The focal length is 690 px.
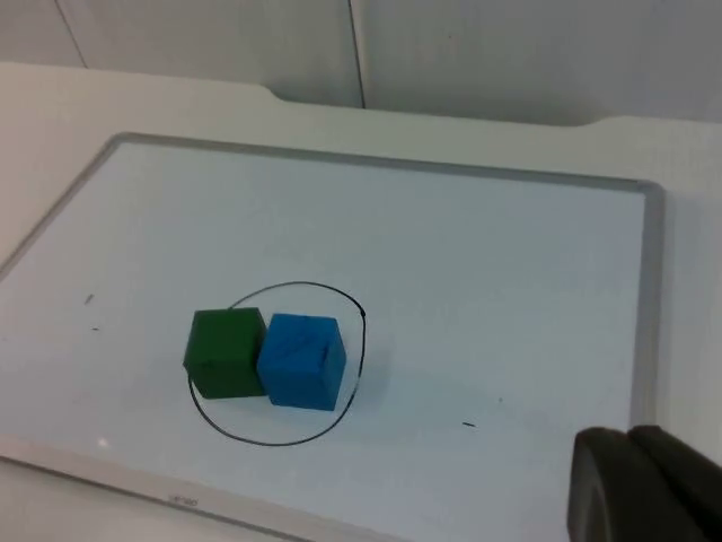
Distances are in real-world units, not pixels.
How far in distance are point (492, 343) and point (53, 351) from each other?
1.202 feet

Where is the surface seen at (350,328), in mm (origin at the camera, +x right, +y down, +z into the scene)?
(-8, 31, 560)

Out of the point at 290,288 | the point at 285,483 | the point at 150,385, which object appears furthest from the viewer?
the point at 290,288

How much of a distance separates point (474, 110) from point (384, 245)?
0.260 meters

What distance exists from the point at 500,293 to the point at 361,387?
0.467 ft

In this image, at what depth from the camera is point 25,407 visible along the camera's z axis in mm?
552

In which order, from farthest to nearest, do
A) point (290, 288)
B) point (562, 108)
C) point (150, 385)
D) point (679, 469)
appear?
point (562, 108)
point (290, 288)
point (150, 385)
point (679, 469)

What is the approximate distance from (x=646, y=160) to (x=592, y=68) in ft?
0.378

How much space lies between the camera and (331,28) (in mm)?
761

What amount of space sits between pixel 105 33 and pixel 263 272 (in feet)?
1.459

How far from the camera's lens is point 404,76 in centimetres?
78.2

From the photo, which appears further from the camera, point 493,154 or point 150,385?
point 493,154

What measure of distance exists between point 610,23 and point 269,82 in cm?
39.4

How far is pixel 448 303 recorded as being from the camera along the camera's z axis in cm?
56.5

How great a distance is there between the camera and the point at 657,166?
65.6 centimetres

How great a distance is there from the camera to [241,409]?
0.522 metres

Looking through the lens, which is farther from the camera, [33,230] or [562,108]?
[562,108]

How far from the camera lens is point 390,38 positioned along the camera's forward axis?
749mm

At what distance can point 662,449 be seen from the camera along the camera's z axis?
10.8 centimetres

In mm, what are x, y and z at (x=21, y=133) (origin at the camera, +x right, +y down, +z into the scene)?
(-405, -188, 832)

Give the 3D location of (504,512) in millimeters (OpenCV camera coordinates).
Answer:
(93, 142, 443)

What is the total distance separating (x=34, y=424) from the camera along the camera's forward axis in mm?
540

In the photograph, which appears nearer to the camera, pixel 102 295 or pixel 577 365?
pixel 577 365
